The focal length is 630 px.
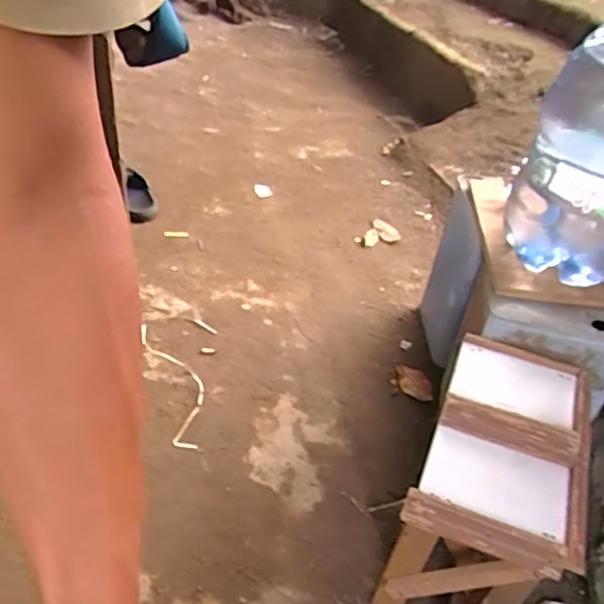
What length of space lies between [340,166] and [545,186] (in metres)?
1.11

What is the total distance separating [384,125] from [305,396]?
131.7 centimetres

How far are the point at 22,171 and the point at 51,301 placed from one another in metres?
0.05

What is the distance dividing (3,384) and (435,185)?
1.76 meters

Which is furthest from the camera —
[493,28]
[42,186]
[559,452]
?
[493,28]

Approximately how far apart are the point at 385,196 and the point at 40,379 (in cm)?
176.6

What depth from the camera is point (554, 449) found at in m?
0.82

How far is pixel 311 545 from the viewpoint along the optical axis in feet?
3.28

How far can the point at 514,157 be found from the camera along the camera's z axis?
1.87 m

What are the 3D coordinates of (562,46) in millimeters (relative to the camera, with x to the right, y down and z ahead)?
(862, -837, 2167)

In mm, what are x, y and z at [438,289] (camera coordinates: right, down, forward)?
(300, -26, 1397)

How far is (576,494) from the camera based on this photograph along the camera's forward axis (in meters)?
0.77

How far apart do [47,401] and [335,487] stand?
2.900 feet

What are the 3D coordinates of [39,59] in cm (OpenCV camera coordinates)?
(-10.0, -9.1, 24.8)

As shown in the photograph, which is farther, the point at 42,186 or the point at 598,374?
the point at 598,374

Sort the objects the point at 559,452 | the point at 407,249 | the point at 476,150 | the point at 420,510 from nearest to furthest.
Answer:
1. the point at 420,510
2. the point at 559,452
3. the point at 407,249
4. the point at 476,150

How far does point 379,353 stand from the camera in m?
1.41

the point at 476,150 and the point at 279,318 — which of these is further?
the point at 476,150

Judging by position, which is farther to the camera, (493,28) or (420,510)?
(493,28)

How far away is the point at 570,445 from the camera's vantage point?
81.3 cm

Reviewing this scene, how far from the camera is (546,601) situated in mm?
968

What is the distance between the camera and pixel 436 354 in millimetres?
1394

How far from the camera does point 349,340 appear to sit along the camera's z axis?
1.42m
